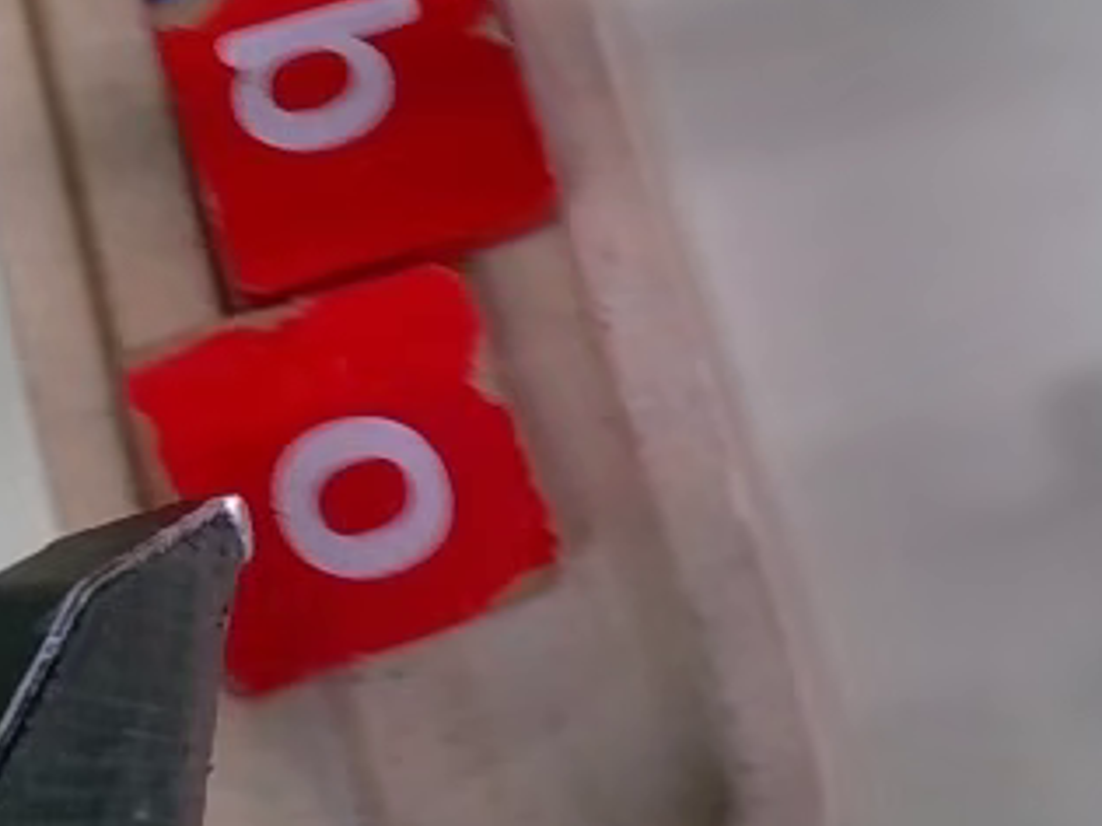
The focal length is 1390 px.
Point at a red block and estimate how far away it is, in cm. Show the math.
Position in the image: (348, 82)
Opposite edges: (190, 154), (514, 65)
Size in the image = √((514 − 190)² + (154 − 65)²) = 336 px
Real size ≈ 3.1 cm
Depth = focal length × real size / size in the image = 1390 × 3.1 / 336 = 12.8 cm
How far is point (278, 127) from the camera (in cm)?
12.4
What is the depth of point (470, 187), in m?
0.13
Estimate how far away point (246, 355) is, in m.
0.12
